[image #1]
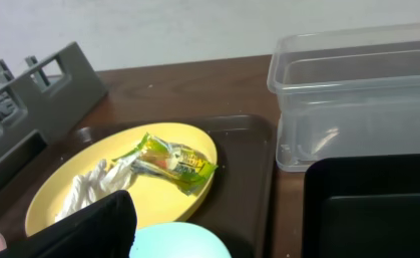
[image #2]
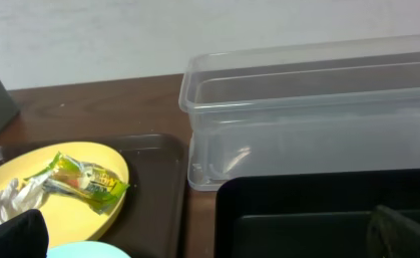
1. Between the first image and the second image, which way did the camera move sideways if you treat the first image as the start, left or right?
Right
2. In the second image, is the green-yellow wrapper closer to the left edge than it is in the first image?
Yes
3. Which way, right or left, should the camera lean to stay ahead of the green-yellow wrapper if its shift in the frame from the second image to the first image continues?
Right
